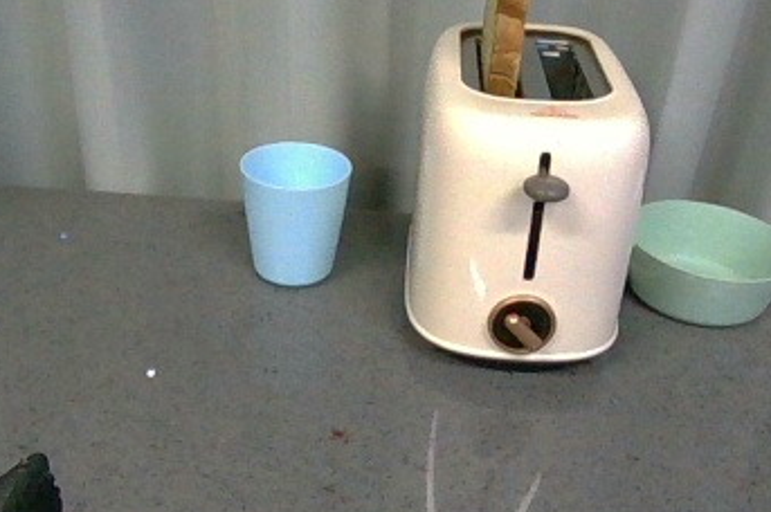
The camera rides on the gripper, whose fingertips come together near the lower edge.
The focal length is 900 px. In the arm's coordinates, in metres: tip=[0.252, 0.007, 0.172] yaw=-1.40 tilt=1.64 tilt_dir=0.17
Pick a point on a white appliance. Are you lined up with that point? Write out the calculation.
White appliance: at (531, 176)
Going straight down, the gripper lands: below the image
Error right in the image ~ 0.096 m
Error up in the image ~ 0.382 m
Image right, in the arm's axes = (cos(yaw), sin(yaw)) = (cos(-1.40), sin(-1.40)) = (0.170, -0.985)
Image up, in the arm's axes = (-sin(yaw), cos(yaw)) = (0.985, 0.170)
Move = error right * image right + error up * image up = 0.096 * (0.170, -0.985) + 0.382 * (0.985, 0.170) = (0.393, -0.030) m
Goal = tip + move = (0.252, 0.007) + (0.393, -0.030) = (0.645, -0.023) m
Distance to move = sqrt(0.393**2 + (-0.030)**2) = 0.394 m
Lined up (within 0.02 m)? 0.394 >= 0.02, so no
